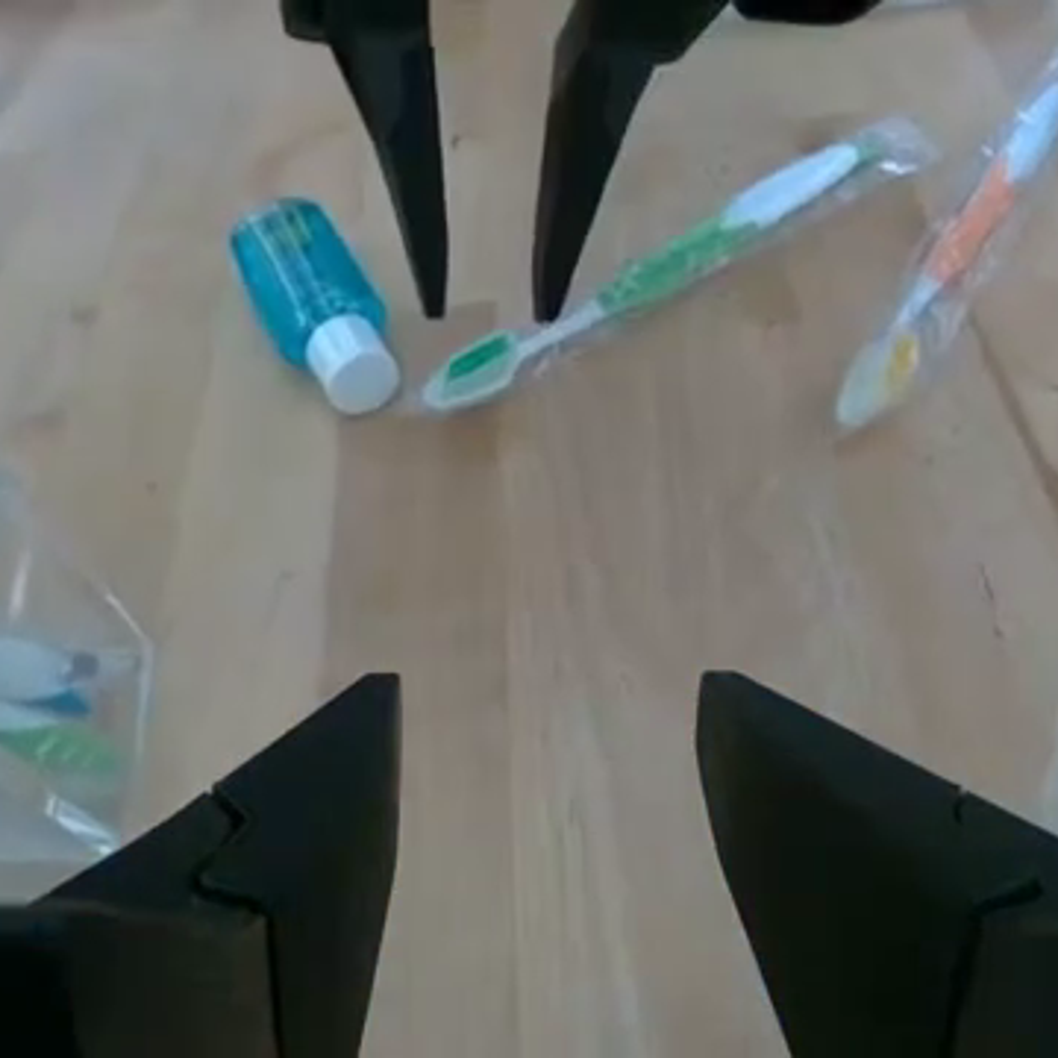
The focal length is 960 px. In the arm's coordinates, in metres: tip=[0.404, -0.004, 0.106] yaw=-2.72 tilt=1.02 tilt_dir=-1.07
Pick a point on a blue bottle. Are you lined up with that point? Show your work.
Blue bottle: pixel (310, 301)
Going straight down, the gripper lands at: (580, 954)
Offset right in the picture: about -0.066 m
Offset up in the picture: about 0.187 m
Picture right, in the arm's axes = (cos(yaw), sin(yaw)) = (cos(-2.72), sin(-2.72)) = (-0.912, -0.409)
Picture up, in the arm's axes = (-sin(yaw), cos(yaw)) = (0.409, -0.912)
Move = offset right * picture right + offset up * picture up = -0.066 * (-0.912, -0.409) + 0.187 * (0.409, -0.912) = (0.137, -0.144) m
Goal = tip + move = (0.404, -0.004) + (0.137, -0.144) = (0.541, -0.148) m
Distance to move = sqrt(0.137^2 + (-0.144)^2) = 0.199 m
Lined up (within 0.02 m)? 0.199 >= 0.02, so no
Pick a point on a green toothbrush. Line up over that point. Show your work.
Green toothbrush: pixel (668, 263)
Going straight down, the gripper lands at: (580, 954)
Offset right in the picture: about 0.044 m
Offset up in the picture: about 0.199 m
Picture right, in the arm's axes = (cos(yaw), sin(yaw)) = (cos(-2.72), sin(-2.72)) = (-0.912, -0.409)
Picture up, in the arm's axes = (-sin(yaw), cos(yaw)) = (0.409, -0.912)
Move = offset right * picture right + offset up * picture up = 0.044 * (-0.912, -0.409) + 0.199 * (0.409, -0.912) = (0.041, -0.199) m
Goal = tip + move = (0.404, -0.004) + (0.041, -0.199) = (0.445, -0.203) m
Distance to move = sqrt(0.041^2 + (-0.199)^2) = 0.203 m
Lined up to begin with (within 0.02 m)? 0.203 >= 0.02, so no
